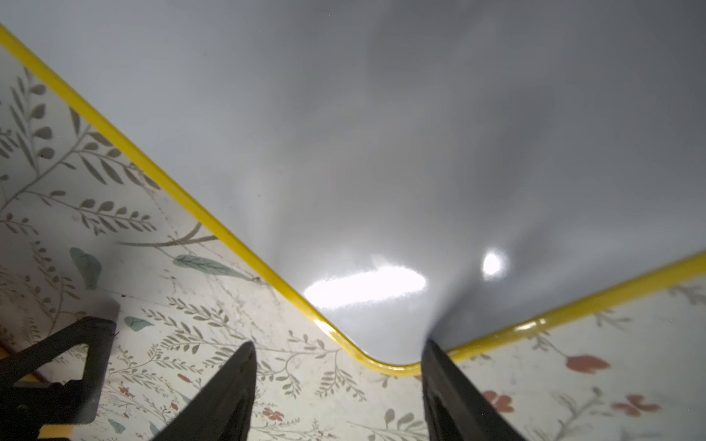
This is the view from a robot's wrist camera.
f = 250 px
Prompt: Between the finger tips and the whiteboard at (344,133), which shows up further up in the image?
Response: the whiteboard at (344,133)

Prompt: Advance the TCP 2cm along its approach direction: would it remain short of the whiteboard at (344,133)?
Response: no

